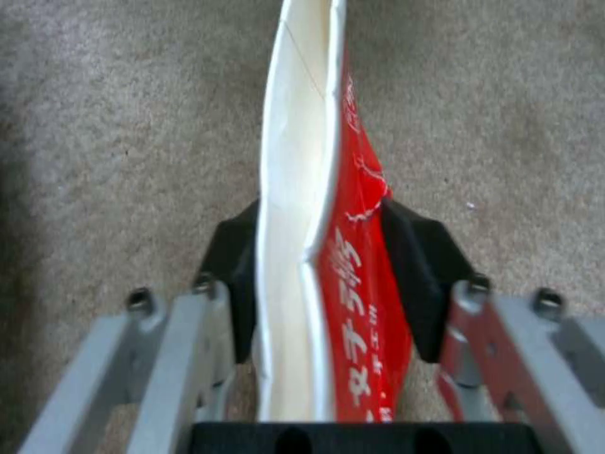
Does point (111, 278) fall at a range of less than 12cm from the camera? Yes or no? No.
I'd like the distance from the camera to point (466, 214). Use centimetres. 20.3cm.
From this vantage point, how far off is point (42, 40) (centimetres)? 22.6cm.
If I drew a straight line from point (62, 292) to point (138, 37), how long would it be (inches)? 6.0in.
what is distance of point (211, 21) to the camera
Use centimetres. 24.7cm.
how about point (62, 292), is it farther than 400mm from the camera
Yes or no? No.
